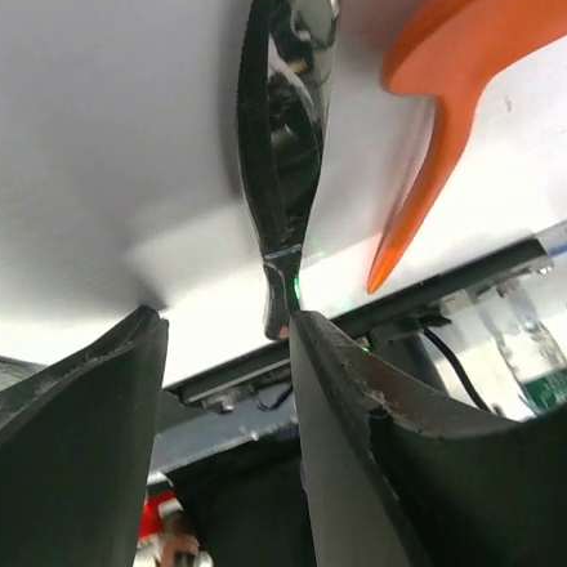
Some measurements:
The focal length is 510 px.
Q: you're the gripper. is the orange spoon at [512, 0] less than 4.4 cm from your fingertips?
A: No.
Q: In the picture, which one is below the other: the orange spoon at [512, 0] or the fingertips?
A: The fingertips.
